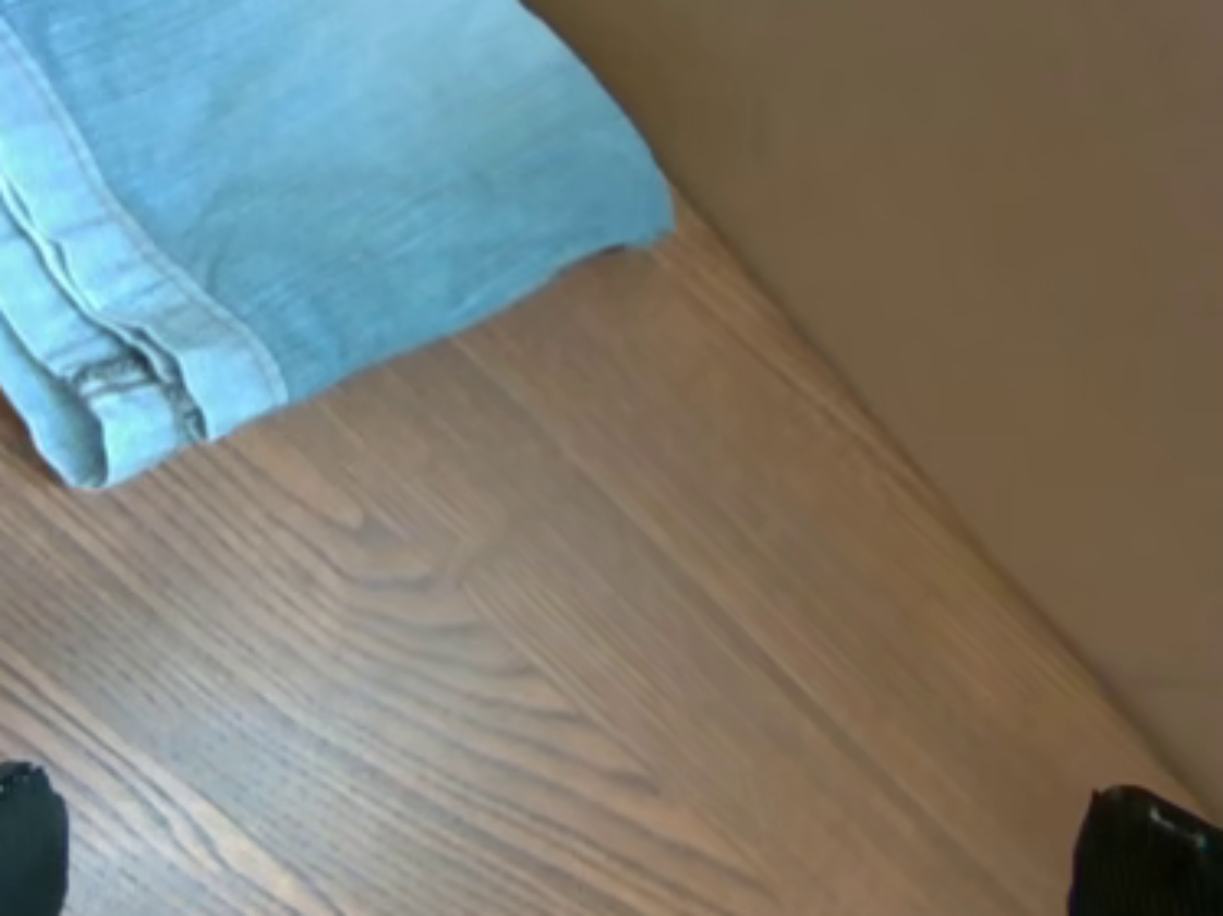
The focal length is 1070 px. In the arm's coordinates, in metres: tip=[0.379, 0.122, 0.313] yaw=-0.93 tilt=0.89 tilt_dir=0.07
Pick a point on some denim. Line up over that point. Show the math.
Denim: at (233, 135)
Where the gripper would land: (37, 748)
Offset right in the image ≈ 0.035 m
Offset up in the image ≈ 0.224 m
Image right, in the arm's axes = (cos(yaw), sin(yaw)) = (cos(-0.93), sin(-0.93)) = (0.598, -0.802)
Image up, in the arm's axes = (-sin(yaw), cos(yaw)) = (0.802, 0.598)
Move = offset right · image right + offset up · image up = 0.035 · (0.598, -0.802) + 0.224 · (0.802, 0.598) = (0.201, 0.106) m
Goal = tip + move = (0.379, 0.122) + (0.201, 0.106) = (0.580, 0.228) m
Length of the move = √(0.201² + 0.106²) = 0.227 m
Lined up before moving (within 0.02 m)? 0.227 ≥ 0.02, so no
